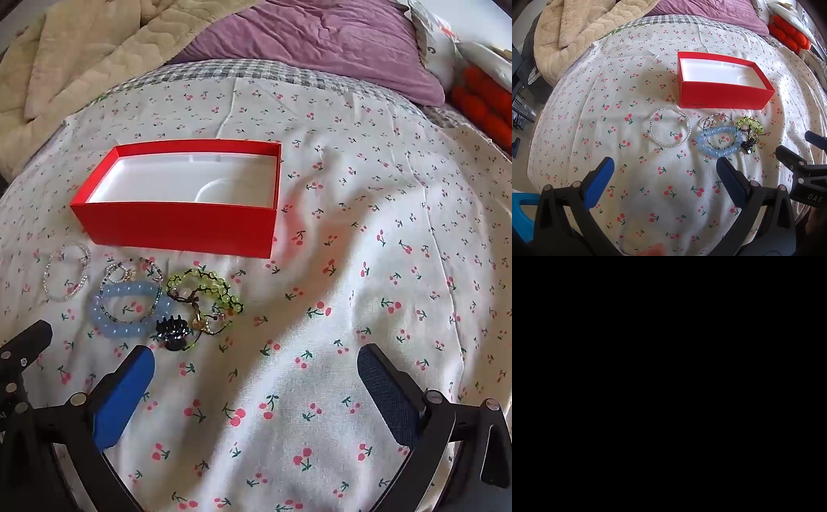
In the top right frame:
Query: How far into the scene is point (686, 183), counting from the camera? Tell me briefly.
Result: Along the camera's viewing axis, point (686, 183) is 0.140 meters out.
Query: the depth at the open red box at (720, 95)? Tell me briefly.
Result: The open red box at (720, 95) appears at a camera distance of 0.169 meters.
Query: If you measured straight from the open red box at (720, 95) to point (669, 47) with a ruler, what would you get? Tell me briefly.
Result: Between the open red box at (720, 95) and point (669, 47), the distance is 0.212 meters.
Query: please estimate depth for point (669, 47)
Tell me briefly.
Result: Relative to the camera, point (669, 47) sits at a depth of 0.282 meters.
Query: Depth comparison between point (690, 36) and point (753, 179): which is farther? Tell me briefly.
Result: Of point (690, 36) and point (753, 179), the camera is farther from point (690, 36).
